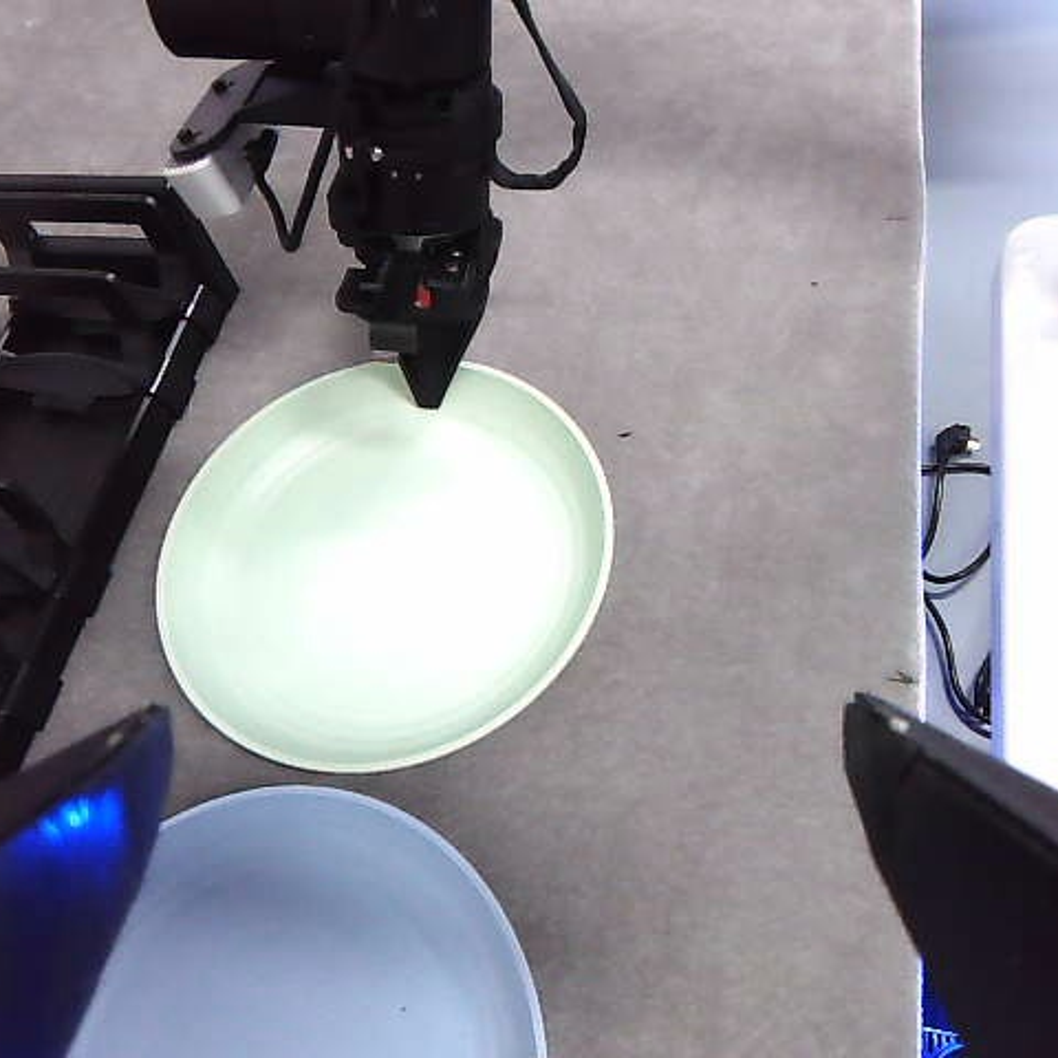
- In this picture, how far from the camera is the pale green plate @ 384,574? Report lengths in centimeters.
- 44.7 centimeters, roughly.
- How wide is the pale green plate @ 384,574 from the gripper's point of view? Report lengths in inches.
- Around 7.8 inches, I'd say.
